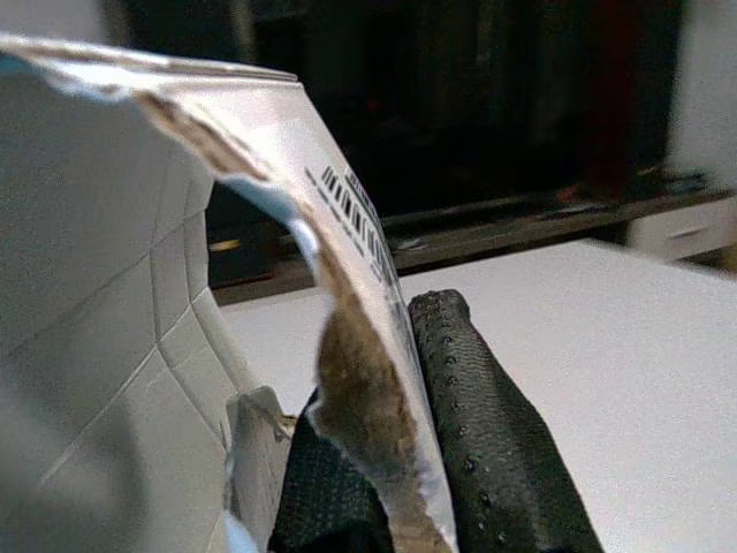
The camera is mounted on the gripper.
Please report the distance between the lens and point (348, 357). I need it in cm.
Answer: 6.3 centimeters.
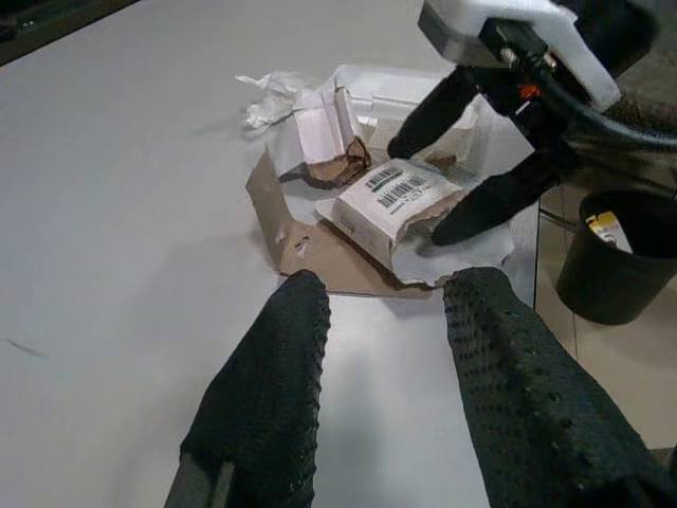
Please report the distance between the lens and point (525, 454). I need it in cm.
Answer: 6.0 centimeters.
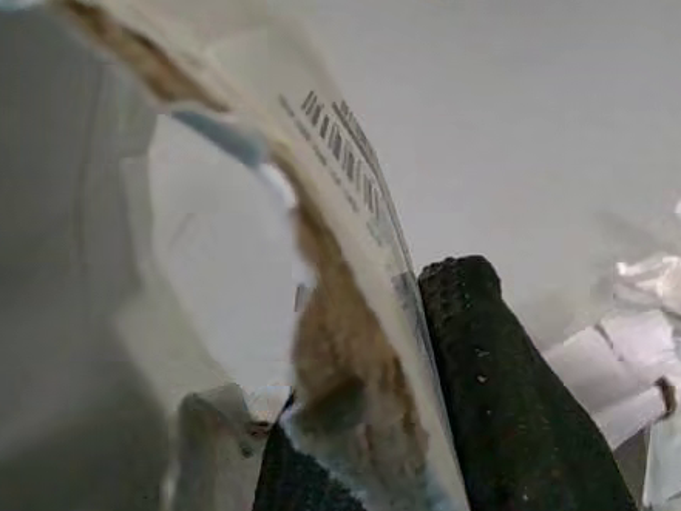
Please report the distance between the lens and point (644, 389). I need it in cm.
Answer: 21.6 centimeters.
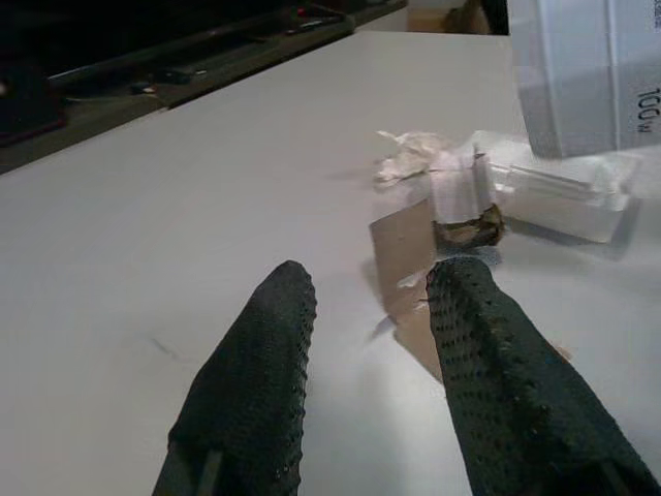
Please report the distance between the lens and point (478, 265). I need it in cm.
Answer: 9.1 centimeters.
